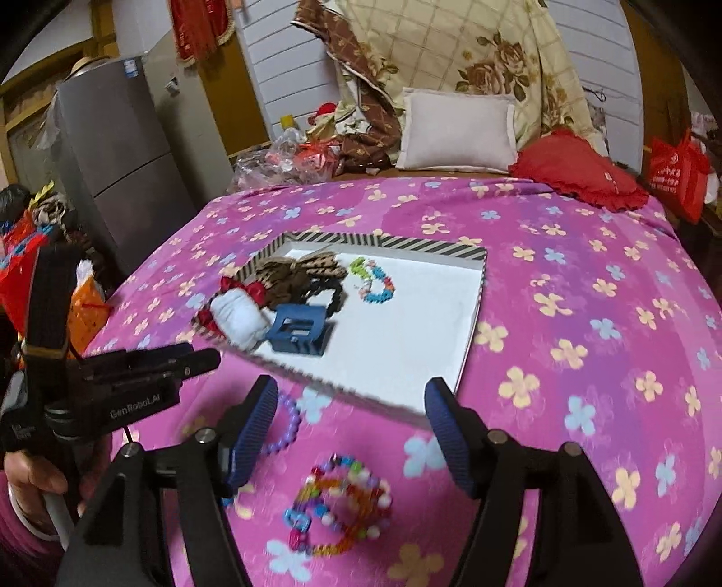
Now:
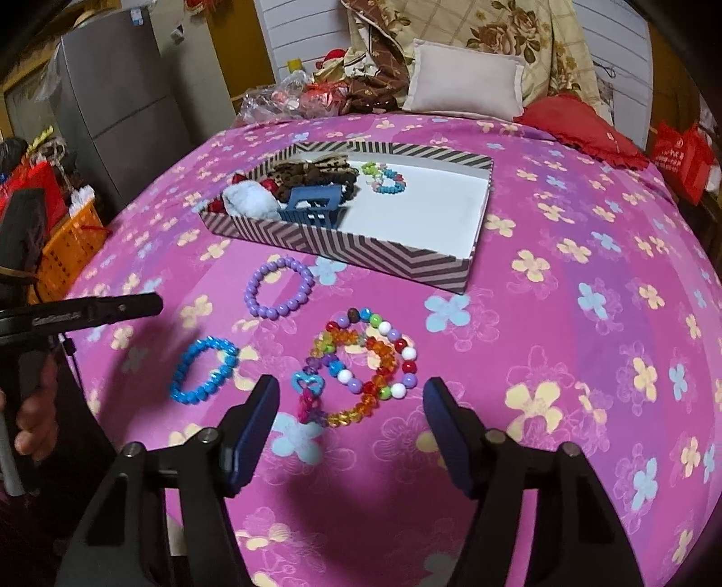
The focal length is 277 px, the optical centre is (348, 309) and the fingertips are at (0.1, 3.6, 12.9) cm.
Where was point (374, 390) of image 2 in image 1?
[352, 533]
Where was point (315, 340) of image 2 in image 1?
[302, 483]
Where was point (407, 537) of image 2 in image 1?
out of view
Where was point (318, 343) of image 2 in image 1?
[304, 488]
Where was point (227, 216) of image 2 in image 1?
[216, 333]
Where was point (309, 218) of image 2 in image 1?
[294, 343]
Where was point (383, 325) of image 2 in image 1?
[363, 472]
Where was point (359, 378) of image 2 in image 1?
[341, 520]
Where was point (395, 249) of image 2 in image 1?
[373, 402]
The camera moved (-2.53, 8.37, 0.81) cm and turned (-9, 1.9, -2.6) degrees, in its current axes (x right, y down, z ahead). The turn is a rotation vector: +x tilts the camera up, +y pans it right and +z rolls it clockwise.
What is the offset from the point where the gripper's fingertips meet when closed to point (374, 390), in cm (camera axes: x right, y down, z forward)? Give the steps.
Match in image 1: (352, 533)
Lens distortion: too large to triangulate
Depth by eye ~ 16.0 cm
Right of the camera ~ 1.6 cm
Down from the camera ~ 4.9 cm
From the fingertips = (right, down, depth) - fingertips = (1.6, 4.9, 16.0) - (0.1, 3.6, 12.9) = (1.5, 1.3, 3.1) cm
Would the fingertips close on that exact spot? no
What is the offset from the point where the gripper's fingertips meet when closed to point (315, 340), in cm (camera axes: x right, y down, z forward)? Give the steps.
Match in image 1: (302, 483)
Lens distortion: too large to triangulate
Depth by eye ~ 18.6 cm
Right of the camera = (x - centre x) * depth / focal length = (315 - 348) * 18.6 / 277 = -2.2 cm
Down from the camera = (y - centre y) * depth / focal length = (340 - 309) * 18.6 / 277 = 2.1 cm
From the fingertips = (right, down, depth) - fingertips = (-2.2, 2.1, 18.6) - (0.1, 3.6, 12.9) = (-2.3, -1.5, 5.7) cm
Would the fingertips close on that exact spot? no
